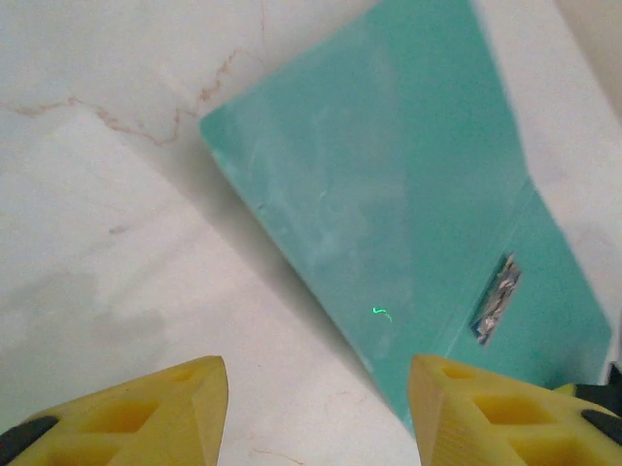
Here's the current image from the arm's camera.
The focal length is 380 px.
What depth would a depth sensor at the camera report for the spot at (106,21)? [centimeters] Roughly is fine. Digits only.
21

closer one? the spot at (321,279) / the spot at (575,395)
spot at (321,279)

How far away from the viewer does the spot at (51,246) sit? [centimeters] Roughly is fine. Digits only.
18

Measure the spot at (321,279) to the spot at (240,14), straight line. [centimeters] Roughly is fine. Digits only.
19

